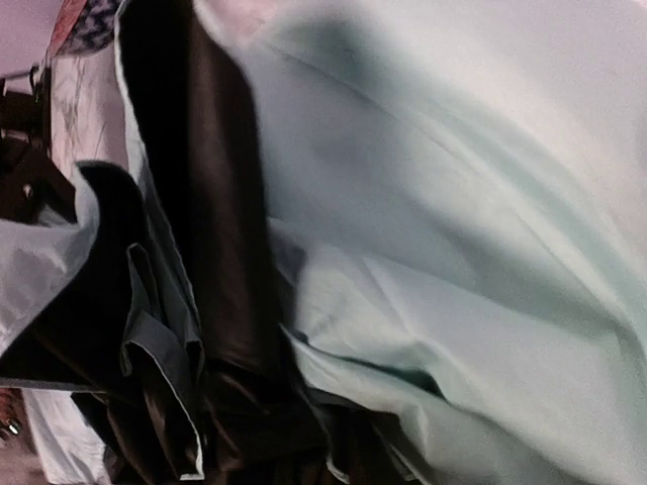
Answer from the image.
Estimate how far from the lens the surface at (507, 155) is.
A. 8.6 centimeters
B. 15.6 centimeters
A
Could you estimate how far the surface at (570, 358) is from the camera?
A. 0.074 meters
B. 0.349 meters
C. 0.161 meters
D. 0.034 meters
A
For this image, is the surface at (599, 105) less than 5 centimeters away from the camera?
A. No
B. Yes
A
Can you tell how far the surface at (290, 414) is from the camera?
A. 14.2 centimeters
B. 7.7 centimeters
B
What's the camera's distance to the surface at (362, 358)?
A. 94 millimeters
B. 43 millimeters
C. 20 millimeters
A
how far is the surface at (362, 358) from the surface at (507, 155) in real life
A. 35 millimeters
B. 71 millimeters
B
